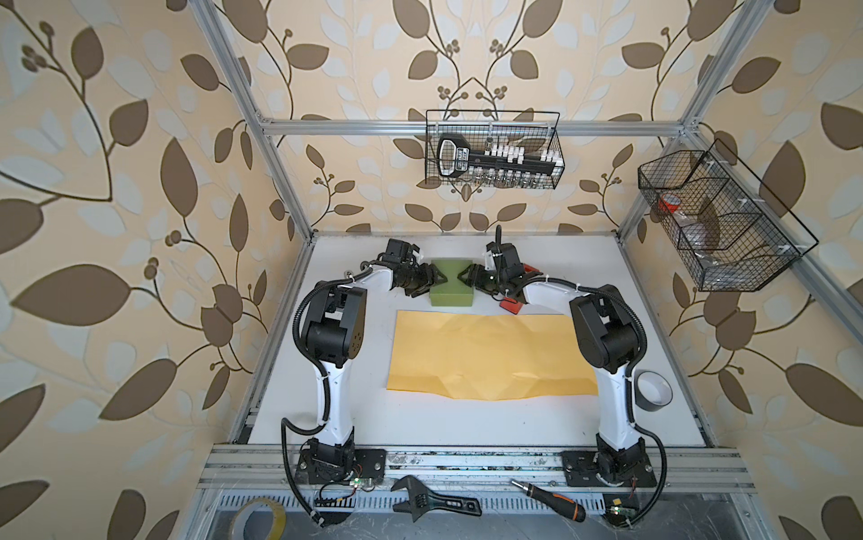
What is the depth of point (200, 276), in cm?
73.5
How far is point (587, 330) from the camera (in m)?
0.569
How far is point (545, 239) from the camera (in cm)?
121.6
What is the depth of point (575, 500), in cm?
71.2
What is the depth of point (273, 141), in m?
0.988
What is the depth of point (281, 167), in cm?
104.2
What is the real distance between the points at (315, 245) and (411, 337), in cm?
52.5
